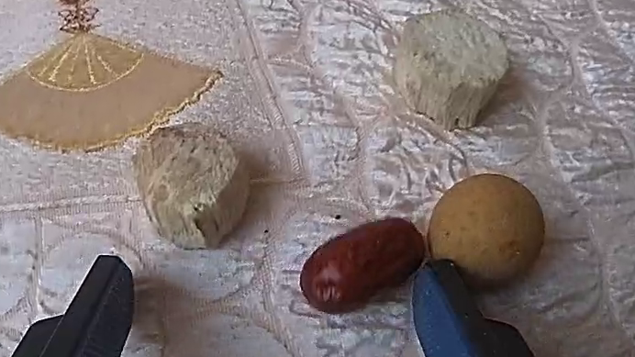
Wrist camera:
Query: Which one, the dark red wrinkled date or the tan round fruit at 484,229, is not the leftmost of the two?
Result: the tan round fruit
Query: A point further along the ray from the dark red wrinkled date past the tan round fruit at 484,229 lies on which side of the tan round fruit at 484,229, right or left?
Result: right
